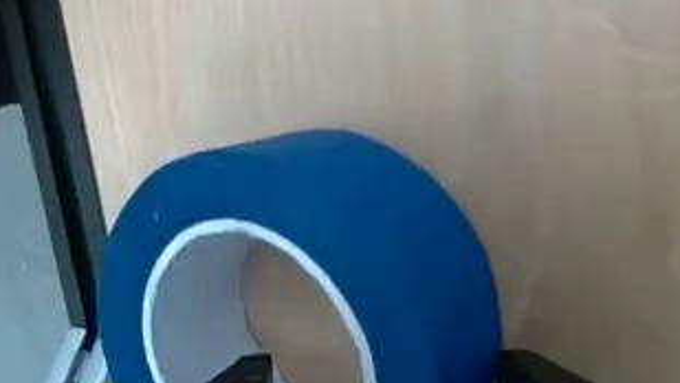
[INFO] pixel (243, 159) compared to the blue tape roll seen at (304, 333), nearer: Pixel (243, 159)
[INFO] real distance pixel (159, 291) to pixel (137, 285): 0.4 cm
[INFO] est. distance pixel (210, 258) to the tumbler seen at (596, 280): Not visible
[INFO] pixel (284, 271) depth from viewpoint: 12.3 cm
